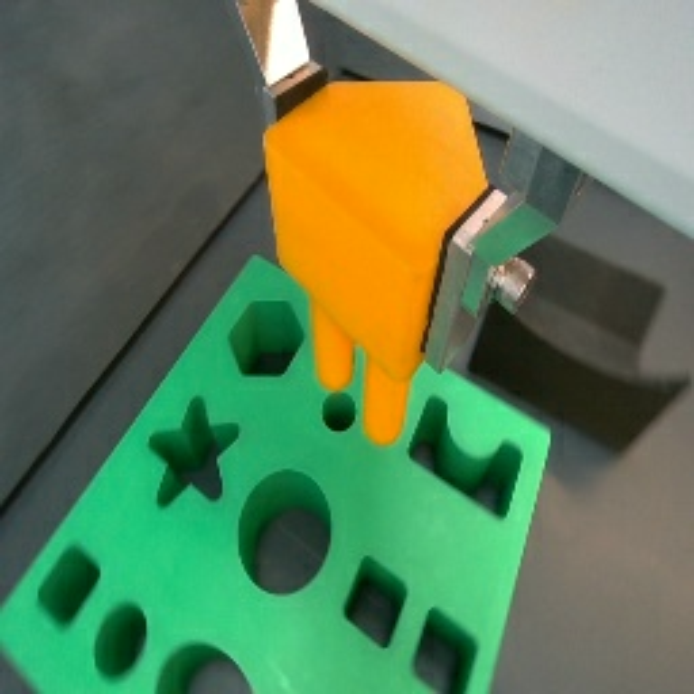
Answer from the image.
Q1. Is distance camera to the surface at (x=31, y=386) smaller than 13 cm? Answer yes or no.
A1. no

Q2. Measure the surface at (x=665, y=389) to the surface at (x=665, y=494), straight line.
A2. 7.5 cm

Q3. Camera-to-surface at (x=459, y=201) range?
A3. 12.1 cm

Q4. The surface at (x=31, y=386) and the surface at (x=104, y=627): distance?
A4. 15.8 cm

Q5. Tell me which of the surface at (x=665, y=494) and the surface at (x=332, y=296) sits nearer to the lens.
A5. the surface at (x=332, y=296)

